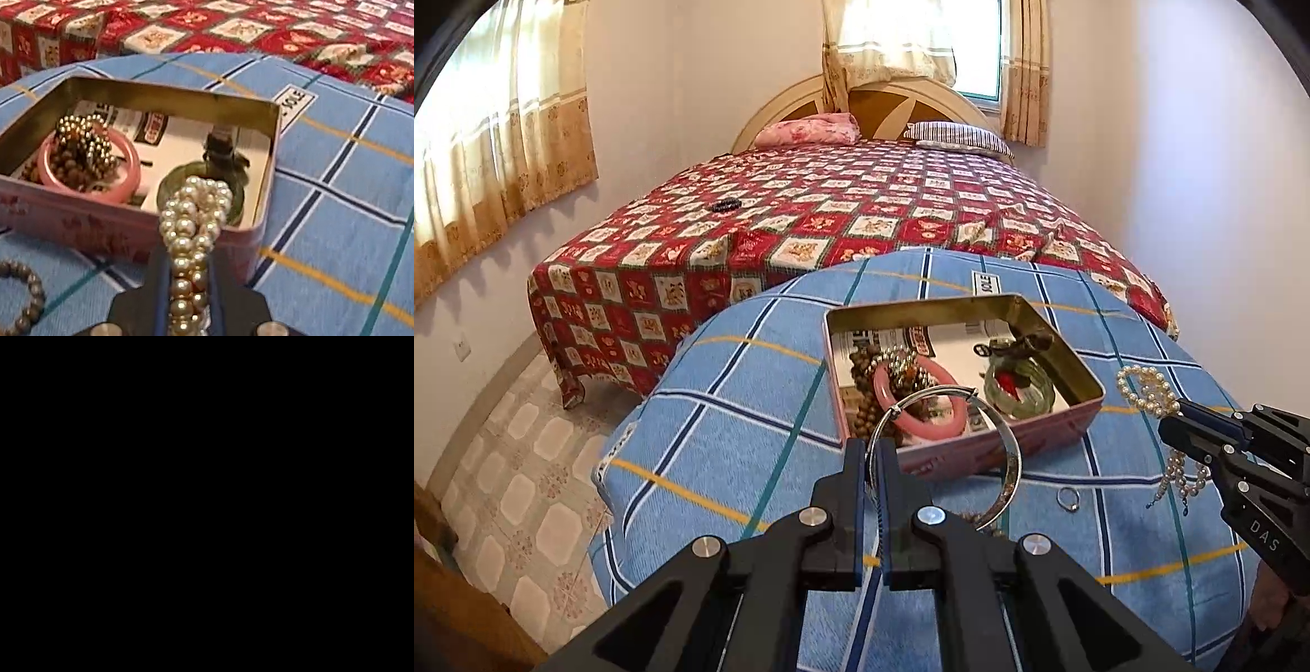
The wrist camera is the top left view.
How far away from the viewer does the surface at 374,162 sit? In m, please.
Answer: approx. 0.311m
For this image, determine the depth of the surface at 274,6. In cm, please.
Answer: approx. 74.2cm
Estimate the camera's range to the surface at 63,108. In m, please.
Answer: approx. 0.338m
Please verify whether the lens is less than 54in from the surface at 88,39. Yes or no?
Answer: yes
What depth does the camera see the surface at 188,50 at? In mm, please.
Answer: approx. 545mm
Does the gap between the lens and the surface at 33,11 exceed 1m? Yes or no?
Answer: no
